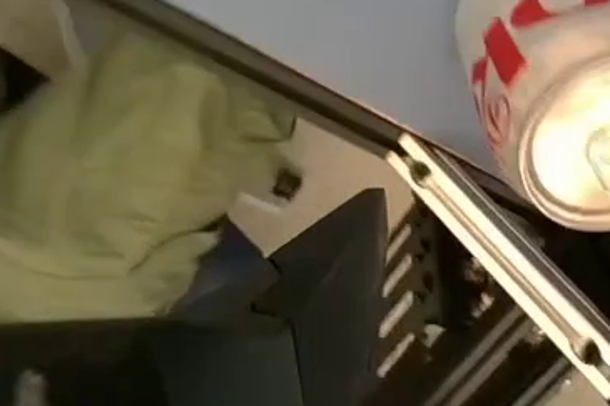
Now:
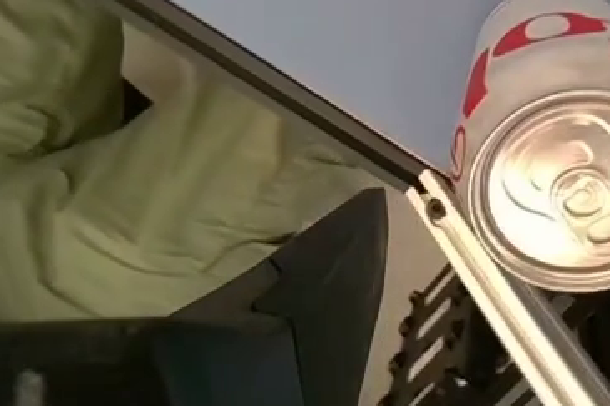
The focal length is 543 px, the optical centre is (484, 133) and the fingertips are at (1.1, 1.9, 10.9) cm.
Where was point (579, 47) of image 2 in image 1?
[602, 19]
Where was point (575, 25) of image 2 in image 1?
out of view
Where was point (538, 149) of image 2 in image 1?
[576, 110]
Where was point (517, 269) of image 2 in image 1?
[555, 216]
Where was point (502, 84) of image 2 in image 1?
[540, 56]
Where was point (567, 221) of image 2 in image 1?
[597, 170]
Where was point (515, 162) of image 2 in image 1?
[555, 123]
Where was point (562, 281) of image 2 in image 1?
[589, 222]
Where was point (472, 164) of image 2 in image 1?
[522, 129]
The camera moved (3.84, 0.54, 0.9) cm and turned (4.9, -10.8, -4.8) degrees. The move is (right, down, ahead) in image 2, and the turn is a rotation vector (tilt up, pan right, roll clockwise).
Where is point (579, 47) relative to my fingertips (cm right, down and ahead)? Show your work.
In image 1: (602, 19)
Lens distortion: small
Corrected for the turn = (602, 19) rotated by (-4.9, 10.8, 4.8) degrees = (720, 76)
Disparity in x = 720 - 579 = 141 px
Pixels from centre = 720 - 484 = 236 px
Depth = (focal length × move right - pixels from centre × move ahead) / disparity = (543 × 3.84 - 236 × 0.9) / 141 = (2085.12 - 212.4) / 141 = 1872.72 / 141 = 13.3 cm
Right of the camera = (x - centre x) × depth / focal length = (579 - 484) × 13.3 / 543 = 2.3 cm
Down from the camera = (y - centre y) × depth / focal length = (47 - 133) × 13.3 / 543 = -2.1 cm
Offset = (right, down, depth) - fingertips = (2.3, -2.1, 13.3) - (1.1, 1.9, 10.9) = (1.2, -4.0, 2.4) cm
Is that point where the fingertips would close? no
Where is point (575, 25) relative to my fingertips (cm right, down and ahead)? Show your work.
In image 1: out of view, so can't triangulate
Estimated depth ≈ 14.5 cm
Right of the camera = (x - centre x) × depth / focal length = (575 - 484) × 14.5 / 543 = 2.4 cm
Down from the camera = (y - centre y) × depth / focal length = (25 - 133) × 14.5 / 543 = -2.9 cm
Offset = (right, down, depth) - fingertips = (2.4, -2.9, 14.5) - (1.1, 1.9, 10.9) = (1.3, -4.8, 3.6) cm
Is that point where the fingertips would close? no
